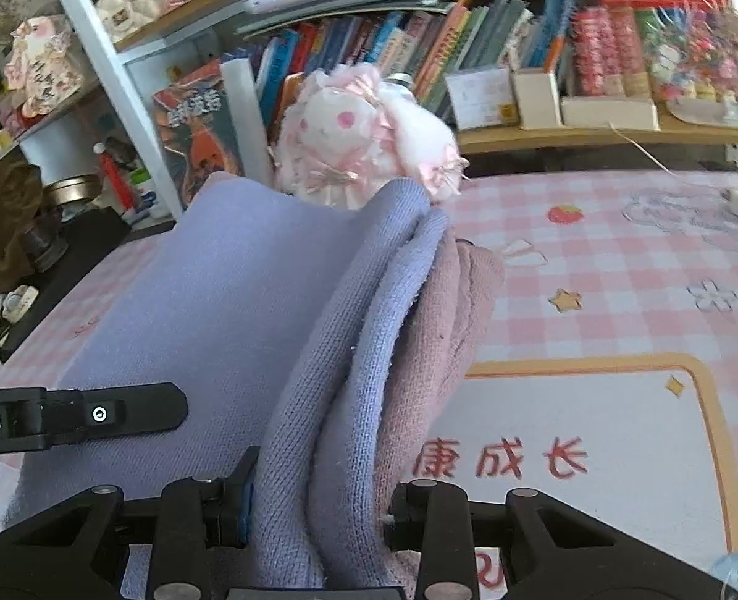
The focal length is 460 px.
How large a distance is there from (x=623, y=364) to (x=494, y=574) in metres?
0.159

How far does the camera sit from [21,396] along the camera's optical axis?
0.388 ft

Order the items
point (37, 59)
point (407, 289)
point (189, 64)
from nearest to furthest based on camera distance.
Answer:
point (407, 289), point (37, 59), point (189, 64)

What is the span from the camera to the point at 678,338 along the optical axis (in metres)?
0.266

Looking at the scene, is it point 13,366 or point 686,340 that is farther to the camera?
point 13,366

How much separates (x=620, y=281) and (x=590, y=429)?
146mm

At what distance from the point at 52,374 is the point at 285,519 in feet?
1.721

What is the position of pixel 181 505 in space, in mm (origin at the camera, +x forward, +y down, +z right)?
(74, 38, -34)

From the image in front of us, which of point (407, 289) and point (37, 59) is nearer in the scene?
point (407, 289)

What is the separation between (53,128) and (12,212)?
0.304 m

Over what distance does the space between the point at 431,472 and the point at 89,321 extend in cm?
52.3

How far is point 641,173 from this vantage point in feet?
1.511

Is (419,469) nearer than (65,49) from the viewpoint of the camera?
Yes

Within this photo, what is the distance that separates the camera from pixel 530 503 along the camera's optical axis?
0.081 m

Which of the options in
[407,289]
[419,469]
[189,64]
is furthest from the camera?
[189,64]

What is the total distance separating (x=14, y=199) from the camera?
0.668m

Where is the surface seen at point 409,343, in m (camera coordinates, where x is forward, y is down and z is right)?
(0.128, 0.012, 0.011)

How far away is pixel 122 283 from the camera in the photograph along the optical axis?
0.616 m

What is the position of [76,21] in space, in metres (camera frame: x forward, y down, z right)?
(0.503, -0.446, -0.420)

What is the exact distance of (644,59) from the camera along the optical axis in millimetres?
442

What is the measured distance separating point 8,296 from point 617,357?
869mm

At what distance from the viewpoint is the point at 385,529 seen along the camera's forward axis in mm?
90

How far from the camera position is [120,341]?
0.546 feet
